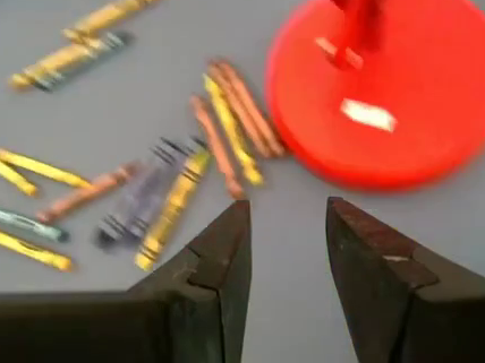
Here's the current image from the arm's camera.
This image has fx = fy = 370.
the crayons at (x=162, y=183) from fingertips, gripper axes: left: 7 centimetres, down: 5 centimetres, forward: 14 centimetres
